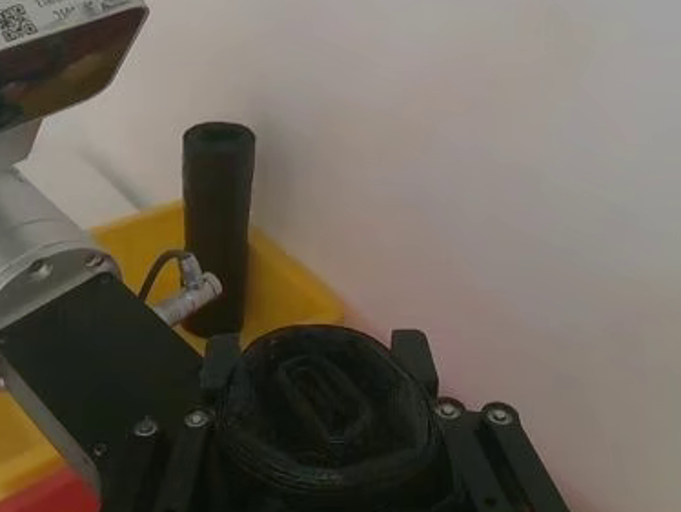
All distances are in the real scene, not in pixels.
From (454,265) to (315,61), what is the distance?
150mm

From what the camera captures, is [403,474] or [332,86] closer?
[403,474]

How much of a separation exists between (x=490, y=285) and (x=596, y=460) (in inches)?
3.94

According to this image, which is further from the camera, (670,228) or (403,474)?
(670,228)

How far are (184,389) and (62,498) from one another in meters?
0.194

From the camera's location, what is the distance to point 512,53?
1.081ft

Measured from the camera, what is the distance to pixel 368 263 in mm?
457

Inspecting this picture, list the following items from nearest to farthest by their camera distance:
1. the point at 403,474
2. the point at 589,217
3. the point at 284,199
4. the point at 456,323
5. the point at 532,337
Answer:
the point at 403,474 < the point at 589,217 < the point at 532,337 < the point at 456,323 < the point at 284,199

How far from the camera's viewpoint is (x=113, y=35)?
0.477 feet

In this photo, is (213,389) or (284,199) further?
(284,199)

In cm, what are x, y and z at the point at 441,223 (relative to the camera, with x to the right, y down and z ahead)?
(5.5, -1.8, 39.9)

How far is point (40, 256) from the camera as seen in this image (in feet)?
0.698

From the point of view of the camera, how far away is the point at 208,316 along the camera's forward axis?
0.511 m

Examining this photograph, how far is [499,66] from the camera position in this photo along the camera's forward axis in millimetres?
337

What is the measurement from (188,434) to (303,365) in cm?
2.7

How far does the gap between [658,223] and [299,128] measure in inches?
9.39

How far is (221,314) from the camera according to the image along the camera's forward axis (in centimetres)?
51.1

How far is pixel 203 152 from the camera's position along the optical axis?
0.445m

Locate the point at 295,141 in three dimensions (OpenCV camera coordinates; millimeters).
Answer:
(-30, -76, 474)

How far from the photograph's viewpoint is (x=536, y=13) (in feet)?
1.029

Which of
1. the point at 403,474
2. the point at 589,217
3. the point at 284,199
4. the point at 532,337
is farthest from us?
the point at 284,199

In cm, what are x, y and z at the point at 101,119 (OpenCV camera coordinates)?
(-24.2, -13.8, 70.2)
